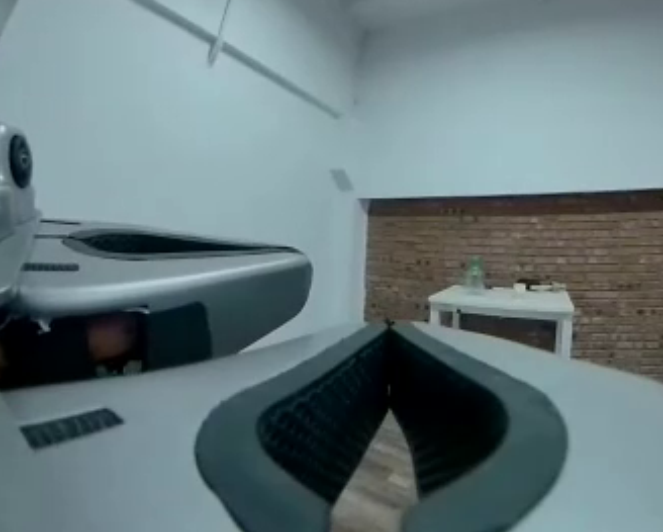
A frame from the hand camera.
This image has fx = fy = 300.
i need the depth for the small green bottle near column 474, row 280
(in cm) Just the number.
179.3
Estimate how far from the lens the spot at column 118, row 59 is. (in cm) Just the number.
114.8
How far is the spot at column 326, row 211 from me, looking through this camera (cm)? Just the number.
251.3
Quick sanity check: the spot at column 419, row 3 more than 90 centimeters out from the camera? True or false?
true
